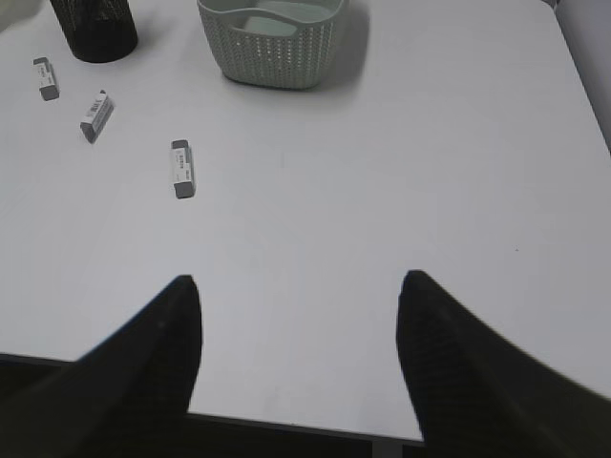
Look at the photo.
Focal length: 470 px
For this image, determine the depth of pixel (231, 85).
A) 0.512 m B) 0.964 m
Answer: A
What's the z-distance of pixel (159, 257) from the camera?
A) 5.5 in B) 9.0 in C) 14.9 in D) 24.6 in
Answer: C
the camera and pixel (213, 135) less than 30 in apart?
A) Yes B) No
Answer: A
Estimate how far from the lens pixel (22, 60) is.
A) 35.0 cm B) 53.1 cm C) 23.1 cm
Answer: B
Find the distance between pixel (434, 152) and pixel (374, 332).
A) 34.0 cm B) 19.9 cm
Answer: B
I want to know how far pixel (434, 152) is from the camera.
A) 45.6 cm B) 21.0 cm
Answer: A
